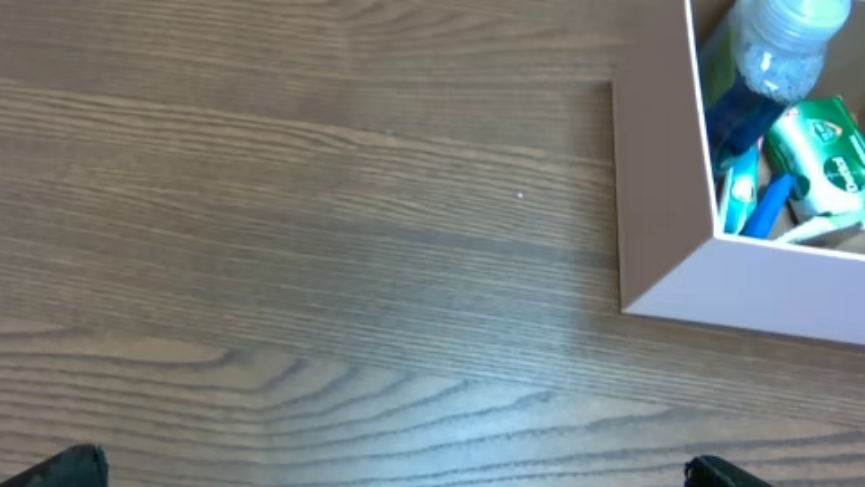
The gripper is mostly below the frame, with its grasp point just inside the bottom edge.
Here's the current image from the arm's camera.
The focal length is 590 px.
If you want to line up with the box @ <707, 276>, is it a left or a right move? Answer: right
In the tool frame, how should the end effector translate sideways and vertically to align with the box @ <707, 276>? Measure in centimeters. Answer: right by 15.4, down by 5.9
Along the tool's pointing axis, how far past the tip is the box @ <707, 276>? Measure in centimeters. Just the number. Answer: 18.8
